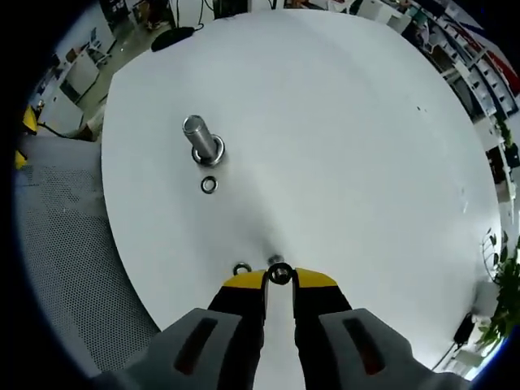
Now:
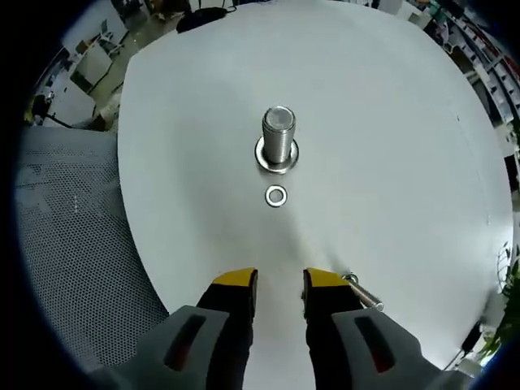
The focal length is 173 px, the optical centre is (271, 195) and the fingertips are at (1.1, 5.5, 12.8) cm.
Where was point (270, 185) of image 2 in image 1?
[205, 177]
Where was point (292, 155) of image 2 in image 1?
[219, 149]
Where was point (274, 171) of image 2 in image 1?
[207, 165]
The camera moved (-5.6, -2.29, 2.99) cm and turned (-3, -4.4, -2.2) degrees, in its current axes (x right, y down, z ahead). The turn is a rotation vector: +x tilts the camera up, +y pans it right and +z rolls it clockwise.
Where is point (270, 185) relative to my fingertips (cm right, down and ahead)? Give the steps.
Match in image 1: (205, 177)
Lens distortion: too large to triangulate
Depth ≈ 15.3 cm
Right of the camera = (x - centre x) · depth / focal length = (270 - 271) · 15.3 / 173 = -0.1 cm
Down from the camera = (y - centre y) · depth / focal length = (185 - 195) · 15.3 / 173 = -0.9 cm
Offset = (right, down, depth) - fingertips = (-0.1, -0.9, 15.3) - (1.1, 5.5, 12.8) = (-1.2, -6.4, 2.5) cm
Is that point where the fingertips would close? no
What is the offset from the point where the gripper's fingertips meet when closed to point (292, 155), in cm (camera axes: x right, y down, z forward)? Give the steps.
Match in image 1: (219, 149)
Lens distortion: too large to triangulate
Depth ≈ 13.9 cm
Right of the camera = (x - centre x) · depth / focal length = (292 - 271) · 13.9 / 173 = 1.7 cm
Down from the camera = (y - centre y) · depth / focal length = (155 - 195) · 13.9 / 173 = -3.2 cm
Offset = (right, down, depth) - fingertips = (1.7, -3.2, 13.9) - (1.1, 5.5, 12.8) = (0.6, -8.7, 1.1) cm
Is that point where the fingertips would close? no
